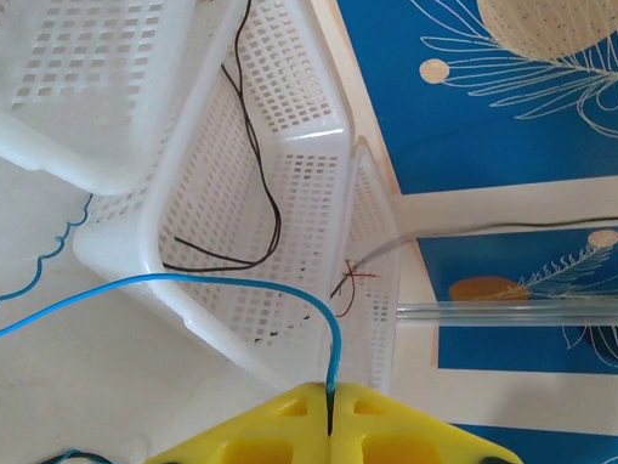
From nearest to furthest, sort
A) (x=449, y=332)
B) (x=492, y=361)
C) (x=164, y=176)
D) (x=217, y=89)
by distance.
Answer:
(x=164, y=176) → (x=217, y=89) → (x=492, y=361) → (x=449, y=332)

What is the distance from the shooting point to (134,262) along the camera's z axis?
258 mm

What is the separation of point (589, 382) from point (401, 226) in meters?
0.478

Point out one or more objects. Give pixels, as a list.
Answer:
- blue cable (238, 284)

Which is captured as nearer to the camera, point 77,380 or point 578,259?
point 77,380

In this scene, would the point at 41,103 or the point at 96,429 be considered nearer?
the point at 41,103

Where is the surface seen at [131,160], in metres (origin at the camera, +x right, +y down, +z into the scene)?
(-0.093, -0.037, 0.253)

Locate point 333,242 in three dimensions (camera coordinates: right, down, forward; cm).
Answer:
(2.7, 1.1, 52.5)

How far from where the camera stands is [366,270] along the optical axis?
0.806 m

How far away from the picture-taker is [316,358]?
45.3cm

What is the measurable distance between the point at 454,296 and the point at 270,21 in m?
0.735

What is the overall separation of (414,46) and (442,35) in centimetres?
3.4

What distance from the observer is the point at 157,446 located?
39.9 centimetres

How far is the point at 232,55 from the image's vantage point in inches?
20.06

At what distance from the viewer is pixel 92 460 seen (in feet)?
1.111

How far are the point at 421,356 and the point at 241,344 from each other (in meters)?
0.783

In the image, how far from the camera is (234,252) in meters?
0.518

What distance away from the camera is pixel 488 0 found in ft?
1.606
